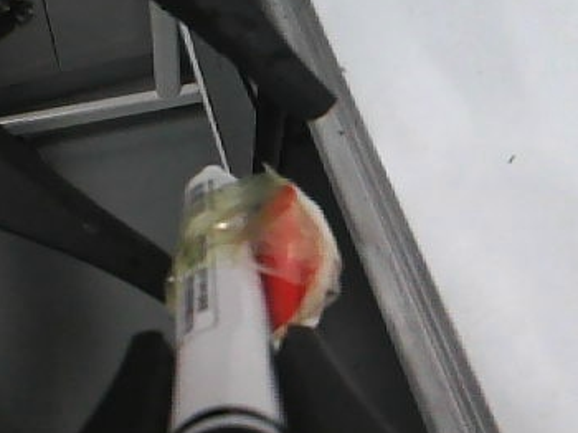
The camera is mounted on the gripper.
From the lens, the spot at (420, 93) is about 11in away.
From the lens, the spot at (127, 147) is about 53in away.
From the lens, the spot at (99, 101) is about 52in away.
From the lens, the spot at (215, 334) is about 4in away.
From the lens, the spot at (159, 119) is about 53in away.
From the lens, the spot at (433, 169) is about 10in away.
